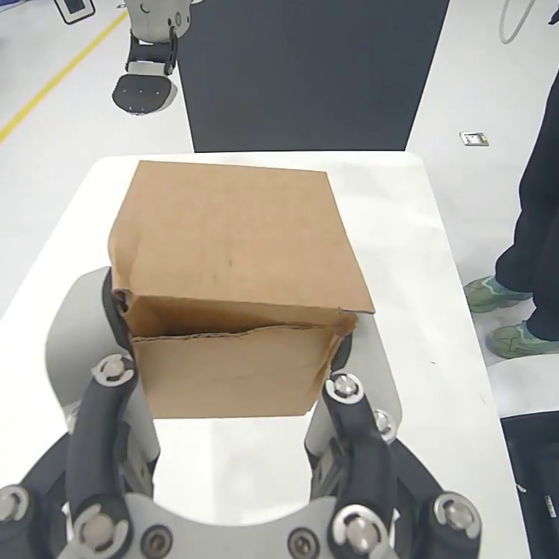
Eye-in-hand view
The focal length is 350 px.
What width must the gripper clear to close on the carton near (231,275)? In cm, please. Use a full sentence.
The span of the carton near (231,275) from edge to edge is 7.3 centimeters.
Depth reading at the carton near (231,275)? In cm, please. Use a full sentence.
The distance from the camera to the carton near (231,275) is 10.3 centimeters.
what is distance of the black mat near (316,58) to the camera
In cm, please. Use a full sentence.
The z-distance from the camera to the black mat near (316,58) is 95.2 centimeters.
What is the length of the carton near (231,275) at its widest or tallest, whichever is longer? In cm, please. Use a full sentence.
The true length of the carton near (231,275), not its pixel size, is 10.3 centimeters.
